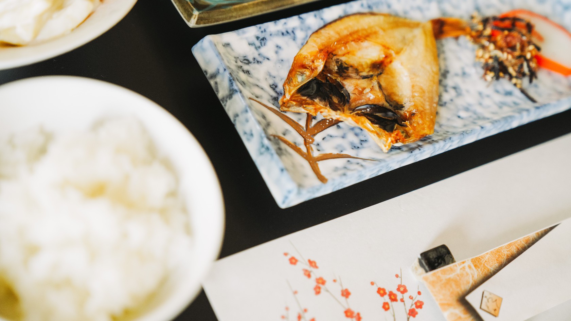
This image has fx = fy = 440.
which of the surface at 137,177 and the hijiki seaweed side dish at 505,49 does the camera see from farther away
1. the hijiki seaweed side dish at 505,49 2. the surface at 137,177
1
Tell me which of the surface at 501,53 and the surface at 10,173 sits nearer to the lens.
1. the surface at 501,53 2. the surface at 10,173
2
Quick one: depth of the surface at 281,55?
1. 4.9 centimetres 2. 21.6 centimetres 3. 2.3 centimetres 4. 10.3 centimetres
2
